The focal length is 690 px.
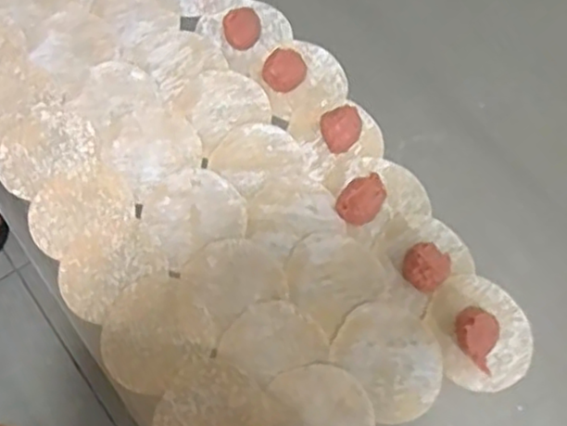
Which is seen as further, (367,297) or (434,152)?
(434,152)

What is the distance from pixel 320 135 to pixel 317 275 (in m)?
0.123

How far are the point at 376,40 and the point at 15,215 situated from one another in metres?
0.352

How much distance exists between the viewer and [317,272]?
54.5 centimetres

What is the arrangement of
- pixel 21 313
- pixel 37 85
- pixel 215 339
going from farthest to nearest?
pixel 21 313 → pixel 37 85 → pixel 215 339

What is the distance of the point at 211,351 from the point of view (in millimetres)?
513

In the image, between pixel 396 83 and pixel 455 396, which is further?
pixel 396 83

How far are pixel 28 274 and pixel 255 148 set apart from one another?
2.883 ft

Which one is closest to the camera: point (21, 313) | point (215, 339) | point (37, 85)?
point (215, 339)

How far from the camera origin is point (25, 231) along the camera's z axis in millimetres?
534

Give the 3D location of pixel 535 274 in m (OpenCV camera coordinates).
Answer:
(0.197, 0.048, 0.564)

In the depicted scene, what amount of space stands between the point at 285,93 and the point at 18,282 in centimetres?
90.8

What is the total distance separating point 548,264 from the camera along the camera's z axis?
22.36 inches

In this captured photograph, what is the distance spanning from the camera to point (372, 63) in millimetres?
622

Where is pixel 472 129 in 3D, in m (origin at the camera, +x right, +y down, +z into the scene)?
(0.160, -0.072, 0.607)

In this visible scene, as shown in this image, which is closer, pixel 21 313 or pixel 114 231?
pixel 114 231

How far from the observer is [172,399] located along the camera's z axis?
1.636 feet

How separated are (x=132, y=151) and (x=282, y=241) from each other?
0.146m

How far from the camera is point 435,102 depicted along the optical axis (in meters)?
0.612

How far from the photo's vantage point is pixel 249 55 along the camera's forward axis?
1.995 feet

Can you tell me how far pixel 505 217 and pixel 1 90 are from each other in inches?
17.17

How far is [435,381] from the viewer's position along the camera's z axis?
20.64 inches

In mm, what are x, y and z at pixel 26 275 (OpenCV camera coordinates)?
(-501, 122, 1296)
